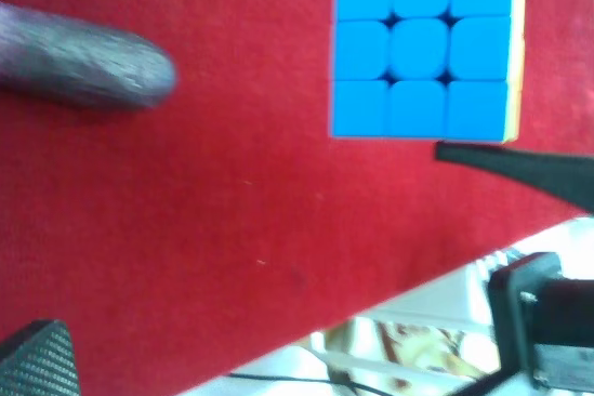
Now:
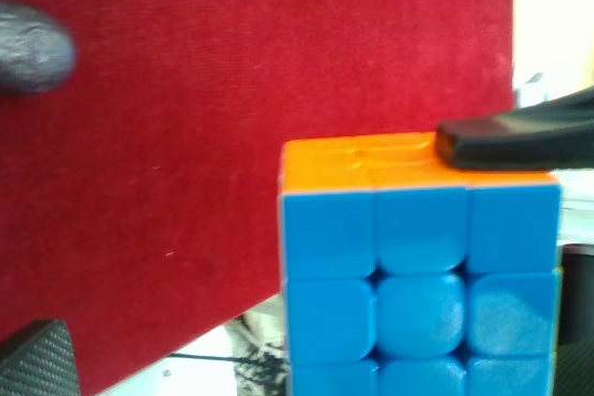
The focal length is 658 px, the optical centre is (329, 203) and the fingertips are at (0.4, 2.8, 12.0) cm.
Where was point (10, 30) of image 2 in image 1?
[119, 50]
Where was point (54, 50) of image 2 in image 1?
[157, 68]
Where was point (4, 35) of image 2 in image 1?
[115, 53]
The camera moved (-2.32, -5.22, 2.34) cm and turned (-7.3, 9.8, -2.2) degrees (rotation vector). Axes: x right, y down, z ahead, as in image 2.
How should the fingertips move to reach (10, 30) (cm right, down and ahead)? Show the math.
In image 1: (119, 50)
Lens distortion: small
With the camera's turn undone = (119, 50) rotated by (7.3, -9.8, 2.2) degrees = (-17, -69)
Disparity in y = -69 - 30 = -99 px
Pixels from centre = -69 - 203 = -272 px
Depth = (focal length * move down - pixels from centre * move ahead) / disparity = (658 * (-5.22) - (-272) * 2.34) / (-99) = (-3434.76 - (-636.48)) / (-99) = -2798.28 / (-99) = 28.3 cm
Right of the camera ≈ -13.5 cm
Down from the camera ≈ -7.3 cm
From the fingertips = (right, down, depth) - fingertips = (-13.5, -7.3, 28.3) - (0.4, 2.8, 12.0) = (-13.9, -10.1, 16.3) cm
If I closed now, would that point be between the fingertips? no
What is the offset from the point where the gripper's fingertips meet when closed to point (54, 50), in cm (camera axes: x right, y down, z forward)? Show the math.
In image 1: (157, 68)
Lens distortion: small
With the camera's turn undone = (157, 68) rotated by (7.3, -9.8, 2.2) degrees = (28, -44)
Disparity in y = -44 - 50 = -94 px
Pixels from centre = -44 - 203 = -247 px
Depth = (focal length * move down - pixels from centre * move ahead) / disparity = (658 * (-5.22) - (-247) * 2.34) / (-94) = (-3434.76 - (-577.98)) / (-94) = -2856.78 / (-94) = 30.4 cm
Right of the camera ≈ -12.5 cm
Down from the camera ≈ -7.0 cm
From the fingertips = (right, down, depth) - fingertips = (-12.5, -7.0, 30.4) - (0.4, 2.8, 12.0) = (-12.9, -9.8, 18.4) cm
If I closed now, would that point be between the fingertips? no
